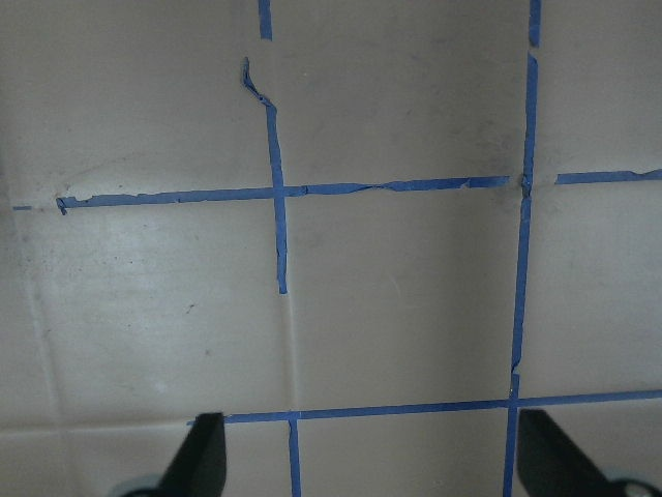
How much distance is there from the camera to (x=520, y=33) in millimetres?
424

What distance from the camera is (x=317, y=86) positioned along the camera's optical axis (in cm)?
43.0

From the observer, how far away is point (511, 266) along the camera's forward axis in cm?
47.7

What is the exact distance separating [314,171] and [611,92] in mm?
284

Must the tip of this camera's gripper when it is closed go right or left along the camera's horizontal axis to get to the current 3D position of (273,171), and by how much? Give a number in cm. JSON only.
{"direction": "left", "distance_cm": 7.0}

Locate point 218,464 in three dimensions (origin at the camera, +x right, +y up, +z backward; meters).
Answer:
(-0.034, -0.063, -0.136)

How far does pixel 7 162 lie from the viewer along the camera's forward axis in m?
0.436

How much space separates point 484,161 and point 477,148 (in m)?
0.014

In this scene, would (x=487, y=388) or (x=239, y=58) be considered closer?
(x=239, y=58)

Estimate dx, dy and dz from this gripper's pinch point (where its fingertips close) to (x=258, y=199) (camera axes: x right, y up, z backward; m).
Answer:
(-0.086, 0.104, -0.293)

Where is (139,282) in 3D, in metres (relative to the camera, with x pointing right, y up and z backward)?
(-0.194, -0.036, -0.468)

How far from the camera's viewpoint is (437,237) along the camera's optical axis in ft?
1.534

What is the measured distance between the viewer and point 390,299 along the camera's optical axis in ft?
1.579

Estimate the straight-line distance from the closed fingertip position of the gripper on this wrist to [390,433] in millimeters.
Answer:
390

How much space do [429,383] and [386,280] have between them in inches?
4.94

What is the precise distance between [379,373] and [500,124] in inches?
10.79

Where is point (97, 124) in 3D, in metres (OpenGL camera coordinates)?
(-0.217, 0.109, -0.431)

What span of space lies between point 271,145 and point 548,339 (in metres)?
0.344

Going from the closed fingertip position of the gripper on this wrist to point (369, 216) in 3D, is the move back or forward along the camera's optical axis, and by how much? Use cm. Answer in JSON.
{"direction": "forward", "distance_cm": 30.1}

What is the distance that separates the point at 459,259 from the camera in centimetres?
47.4

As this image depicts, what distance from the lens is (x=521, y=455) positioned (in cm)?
14.3

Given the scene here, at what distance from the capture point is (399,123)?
44.0 centimetres

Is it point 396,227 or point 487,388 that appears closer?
point 396,227

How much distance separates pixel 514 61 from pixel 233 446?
0.478 m

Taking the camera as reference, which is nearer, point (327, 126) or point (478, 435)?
point (327, 126)
